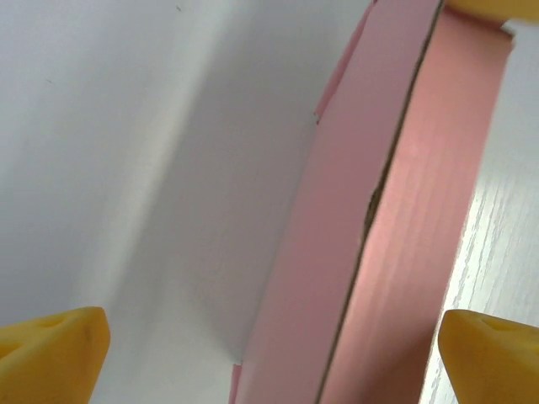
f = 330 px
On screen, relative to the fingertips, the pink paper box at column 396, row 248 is higher.
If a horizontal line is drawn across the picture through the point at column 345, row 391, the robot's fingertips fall above it.
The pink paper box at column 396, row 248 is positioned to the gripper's right.
